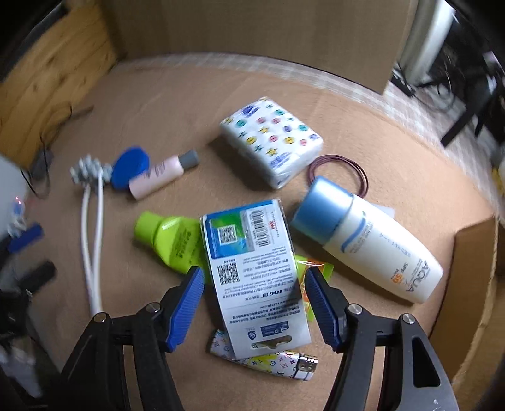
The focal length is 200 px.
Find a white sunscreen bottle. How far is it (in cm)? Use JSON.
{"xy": [372, 247], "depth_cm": 11.5}
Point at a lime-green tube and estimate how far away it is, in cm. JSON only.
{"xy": [170, 237], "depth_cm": 14.3}
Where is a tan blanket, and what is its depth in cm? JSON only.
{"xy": [189, 104], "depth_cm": 20.6}
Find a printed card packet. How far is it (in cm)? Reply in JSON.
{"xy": [249, 262], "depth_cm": 12.8}
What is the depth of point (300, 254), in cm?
15.0
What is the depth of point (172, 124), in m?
0.199
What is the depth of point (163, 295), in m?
0.151
